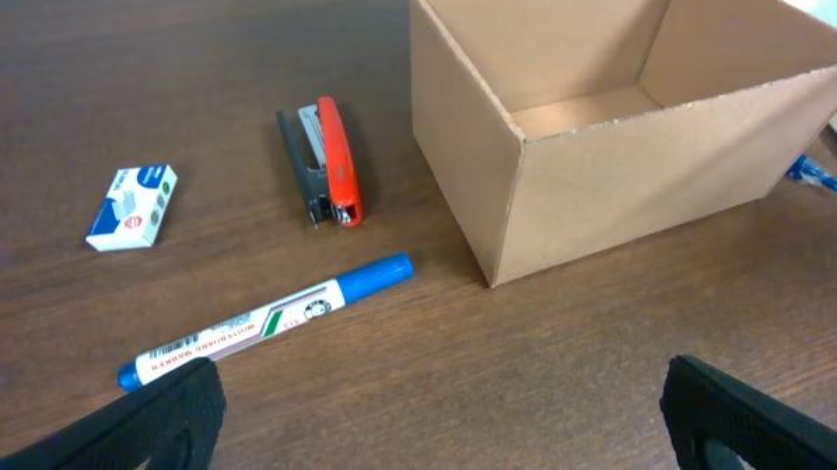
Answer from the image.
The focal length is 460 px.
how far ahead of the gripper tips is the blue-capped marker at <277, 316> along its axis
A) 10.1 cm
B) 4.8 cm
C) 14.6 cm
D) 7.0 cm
A

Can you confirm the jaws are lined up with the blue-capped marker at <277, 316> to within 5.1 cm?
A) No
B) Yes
A

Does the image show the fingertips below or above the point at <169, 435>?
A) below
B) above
B

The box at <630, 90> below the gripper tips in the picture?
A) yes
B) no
B

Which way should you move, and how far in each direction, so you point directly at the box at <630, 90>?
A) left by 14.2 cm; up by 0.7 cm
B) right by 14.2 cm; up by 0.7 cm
B

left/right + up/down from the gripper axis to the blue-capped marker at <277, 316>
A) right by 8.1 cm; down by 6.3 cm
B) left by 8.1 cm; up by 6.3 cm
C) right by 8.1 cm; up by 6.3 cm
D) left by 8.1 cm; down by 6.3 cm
D

